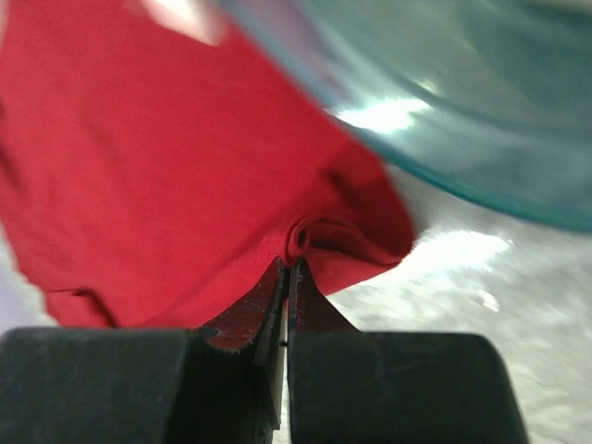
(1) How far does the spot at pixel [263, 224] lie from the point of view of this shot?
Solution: Looks like 0.212 metres.
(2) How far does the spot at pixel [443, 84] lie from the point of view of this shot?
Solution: Looks like 0.138 metres.
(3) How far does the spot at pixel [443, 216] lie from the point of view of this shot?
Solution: Looks like 0.157 metres.
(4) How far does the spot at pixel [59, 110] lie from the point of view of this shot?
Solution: Looks like 0.317 metres.
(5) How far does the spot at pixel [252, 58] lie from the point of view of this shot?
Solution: Looks like 0.182 metres.
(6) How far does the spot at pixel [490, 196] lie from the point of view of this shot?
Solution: Looks like 0.143 metres.
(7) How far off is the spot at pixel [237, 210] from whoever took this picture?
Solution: I'd say 0.225 metres.
